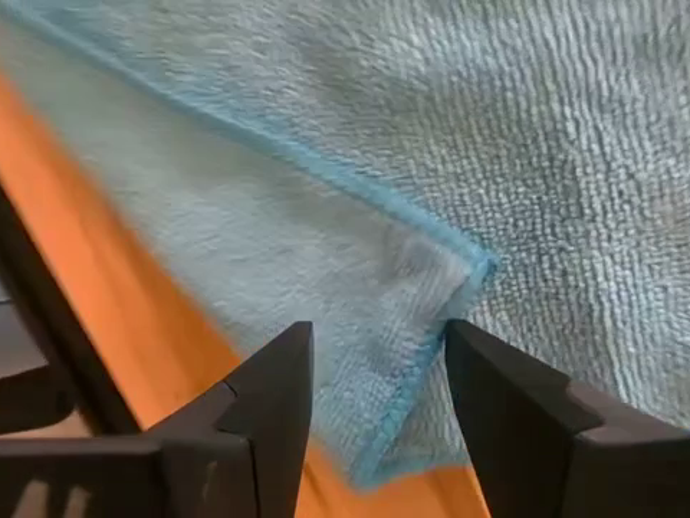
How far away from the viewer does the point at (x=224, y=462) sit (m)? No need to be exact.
Estimated at 0.05m.
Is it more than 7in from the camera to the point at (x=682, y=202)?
No
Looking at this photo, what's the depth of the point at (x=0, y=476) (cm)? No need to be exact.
3cm, roughly.
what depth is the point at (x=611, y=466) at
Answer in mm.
I'd say 52mm.
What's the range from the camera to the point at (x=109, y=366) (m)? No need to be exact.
Depth: 0.15m.
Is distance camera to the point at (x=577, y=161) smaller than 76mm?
No
